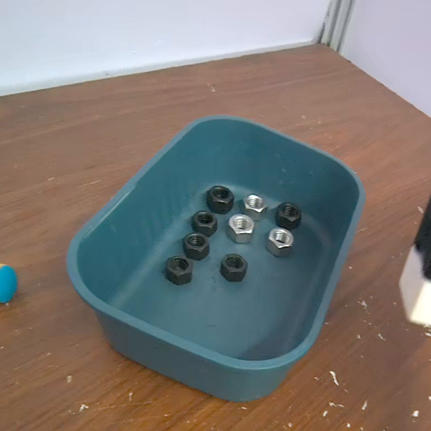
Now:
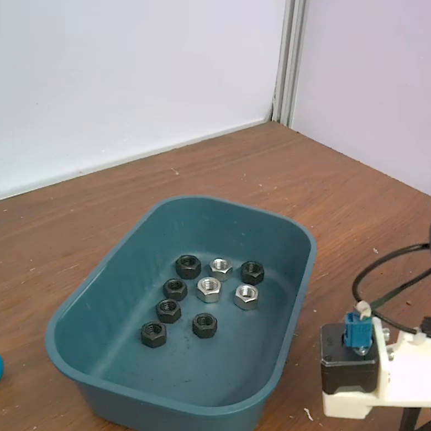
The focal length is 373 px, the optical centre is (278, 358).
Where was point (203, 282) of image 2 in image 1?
[235, 219]
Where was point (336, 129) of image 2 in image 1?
[392, 63]
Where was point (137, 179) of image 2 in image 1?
[168, 91]
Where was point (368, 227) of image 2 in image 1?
[415, 183]
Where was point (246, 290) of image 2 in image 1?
[280, 235]
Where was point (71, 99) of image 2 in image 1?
out of view
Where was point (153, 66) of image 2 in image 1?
out of view
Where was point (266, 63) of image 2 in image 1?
out of view
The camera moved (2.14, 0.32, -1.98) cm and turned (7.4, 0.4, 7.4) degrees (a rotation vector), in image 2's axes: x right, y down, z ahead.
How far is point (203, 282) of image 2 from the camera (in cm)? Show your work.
Same point in image 1: (235, 219)
Lens distortion: small, but non-square pixels can throw off triangulation
Depth by eye ≈ 38.7 cm
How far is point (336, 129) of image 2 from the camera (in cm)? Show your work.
Same point in image 1: (392, 63)
Lens distortion: small, but non-square pixels can throw off triangulation
Depth by eye ≈ 73.5 cm
